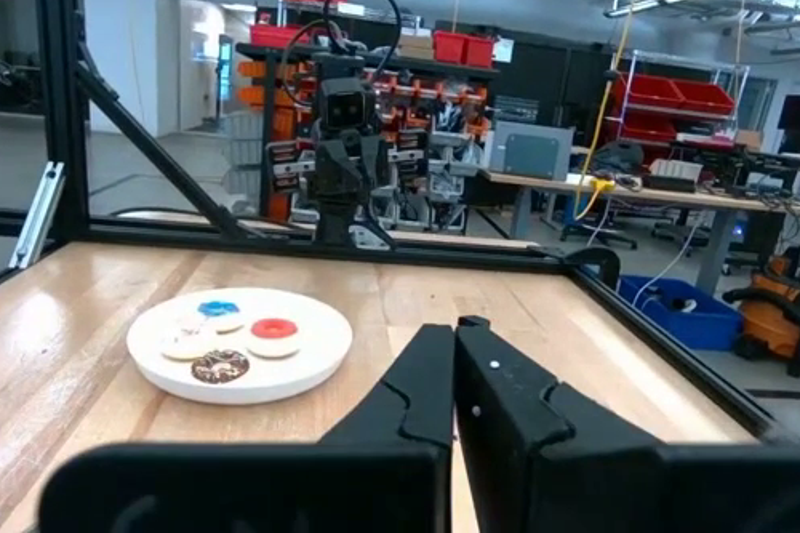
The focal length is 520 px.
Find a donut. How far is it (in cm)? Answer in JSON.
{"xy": [218, 367], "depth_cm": 41.3}
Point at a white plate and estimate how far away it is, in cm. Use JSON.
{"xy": [279, 378], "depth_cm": 40.7}
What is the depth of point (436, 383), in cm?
7.3
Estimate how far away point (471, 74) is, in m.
2.185
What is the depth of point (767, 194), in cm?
285.7
